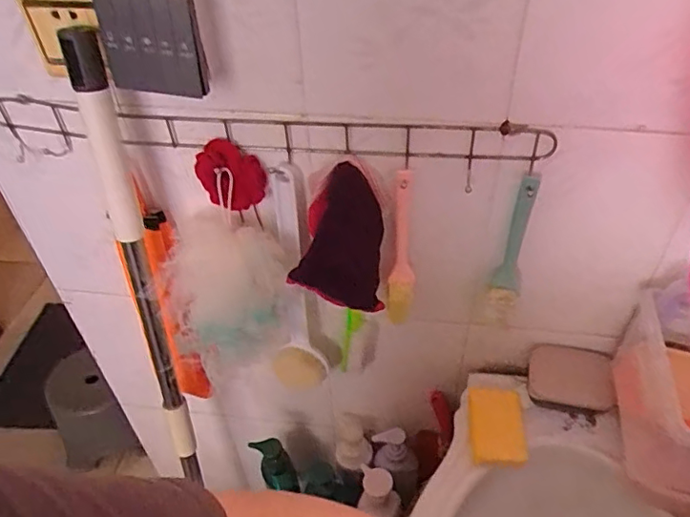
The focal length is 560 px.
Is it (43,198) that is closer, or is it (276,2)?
(276,2)

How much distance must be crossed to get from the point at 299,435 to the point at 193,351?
1.196 feet

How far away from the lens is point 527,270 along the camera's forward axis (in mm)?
671

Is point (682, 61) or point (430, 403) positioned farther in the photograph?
point (430, 403)

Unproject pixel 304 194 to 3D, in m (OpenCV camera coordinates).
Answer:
(-0.044, -0.070, 0.620)

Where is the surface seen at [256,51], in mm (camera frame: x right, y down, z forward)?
(-84, -197, 546)

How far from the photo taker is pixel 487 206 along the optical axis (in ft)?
1.986

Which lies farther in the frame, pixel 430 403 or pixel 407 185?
pixel 430 403

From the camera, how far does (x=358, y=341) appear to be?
77.9 cm

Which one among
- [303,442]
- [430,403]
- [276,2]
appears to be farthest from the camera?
[303,442]

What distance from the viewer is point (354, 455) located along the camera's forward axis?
90.9cm

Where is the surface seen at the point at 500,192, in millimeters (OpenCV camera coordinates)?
(164, -70, 589)

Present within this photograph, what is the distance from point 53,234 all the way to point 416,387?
0.561 m

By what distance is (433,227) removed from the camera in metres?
0.637

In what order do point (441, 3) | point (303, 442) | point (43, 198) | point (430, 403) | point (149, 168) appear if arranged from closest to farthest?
point (441, 3) → point (149, 168) → point (43, 198) → point (430, 403) → point (303, 442)

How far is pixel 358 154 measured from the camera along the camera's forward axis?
1.919 feet

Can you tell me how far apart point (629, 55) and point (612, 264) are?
250mm

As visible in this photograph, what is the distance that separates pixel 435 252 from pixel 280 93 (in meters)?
0.254

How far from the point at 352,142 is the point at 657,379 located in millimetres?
405

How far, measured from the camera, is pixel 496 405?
0.704 meters

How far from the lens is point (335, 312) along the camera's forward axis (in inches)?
30.69

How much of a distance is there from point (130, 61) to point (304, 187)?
0.205 metres

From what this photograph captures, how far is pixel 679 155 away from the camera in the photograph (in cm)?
53.4
